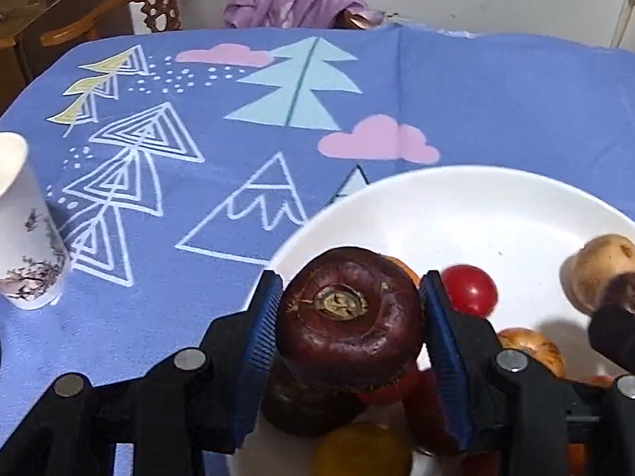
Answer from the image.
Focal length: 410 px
Question: The paper cup at column 7, row 206 should sit in the middle of the final image. Adding canvas is not allowed, only trimming: which side, right or left?
Answer: Right

Question: If this image were rotated 180 degrees, on which side of the paper cup at column 7, row 206 would the large dark fruit at column 349, row 318 be, left or right?
Answer: Left

Question: Scanning sideways across the image, starting from which edge, right or left, would the white plate at column 513, row 224 turn up sooner?
Answer: Right

Question: For a narrow frame that holds only half the photo, left or right, which half should go in so the part of the white plate at column 513, row 224 is included?
Answer: Right

